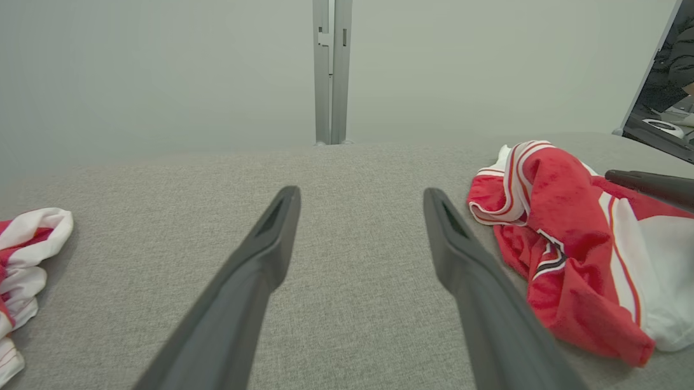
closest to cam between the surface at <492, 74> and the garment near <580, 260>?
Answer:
The garment near <580, 260> is nearer.
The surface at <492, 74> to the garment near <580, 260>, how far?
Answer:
It comes to 0.713 m.
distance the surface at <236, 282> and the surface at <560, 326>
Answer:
Around 0.210 m.
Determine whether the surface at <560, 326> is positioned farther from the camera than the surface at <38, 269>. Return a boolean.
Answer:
false
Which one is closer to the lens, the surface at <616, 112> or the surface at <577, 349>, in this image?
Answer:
The closer one is the surface at <577, 349>.
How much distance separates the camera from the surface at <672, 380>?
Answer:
Somewhere near 0.194 m.
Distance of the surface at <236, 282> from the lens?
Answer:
Estimated at 0.070 m.
